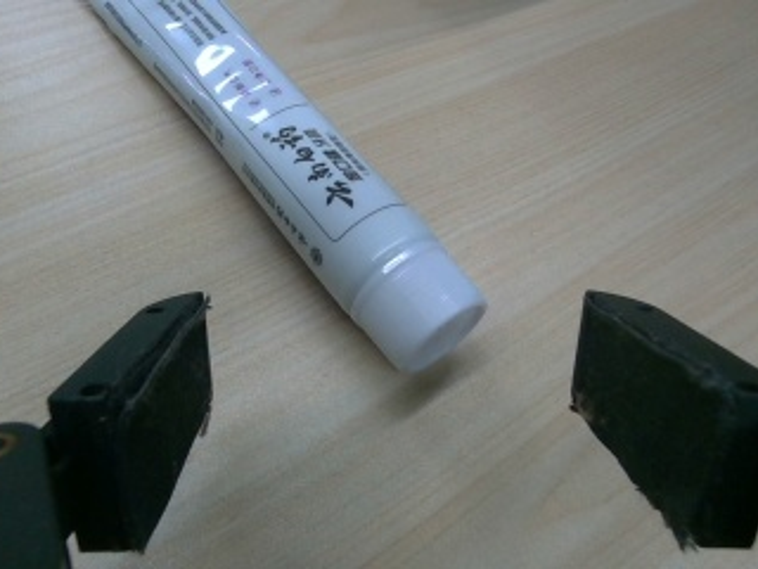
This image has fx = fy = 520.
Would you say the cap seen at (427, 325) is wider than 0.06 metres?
nope
